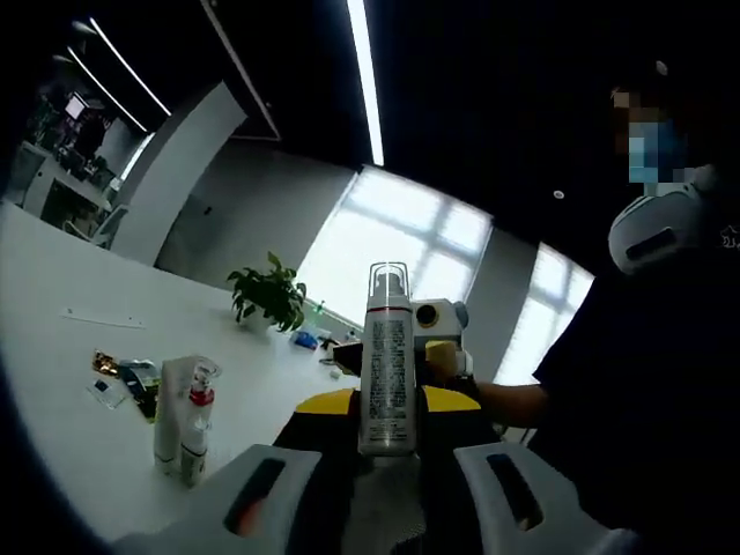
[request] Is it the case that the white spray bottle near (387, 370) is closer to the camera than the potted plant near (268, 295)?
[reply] yes
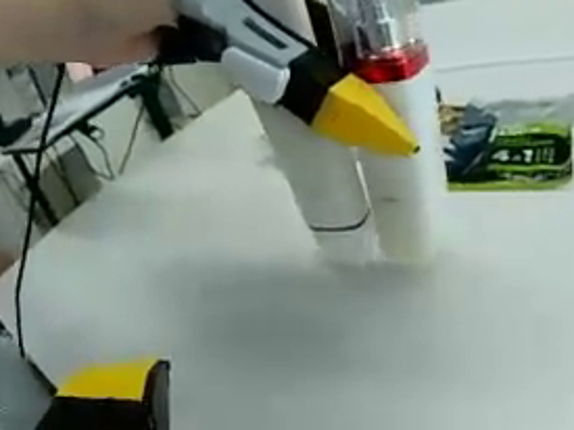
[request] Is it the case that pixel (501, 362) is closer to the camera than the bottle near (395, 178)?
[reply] yes
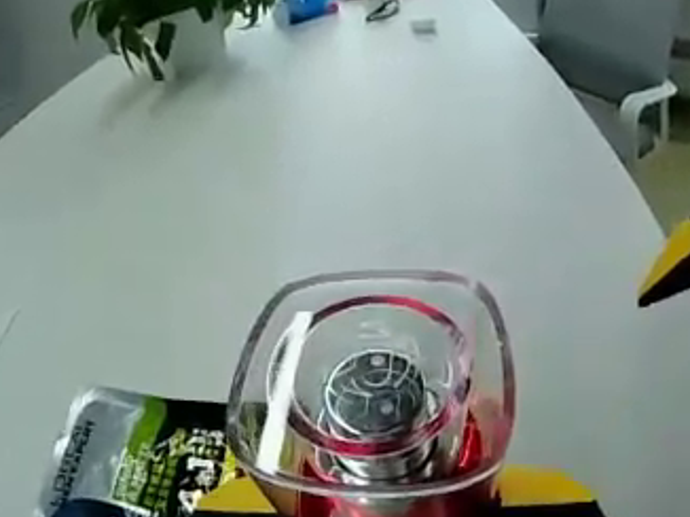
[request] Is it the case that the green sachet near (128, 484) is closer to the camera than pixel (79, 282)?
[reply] yes
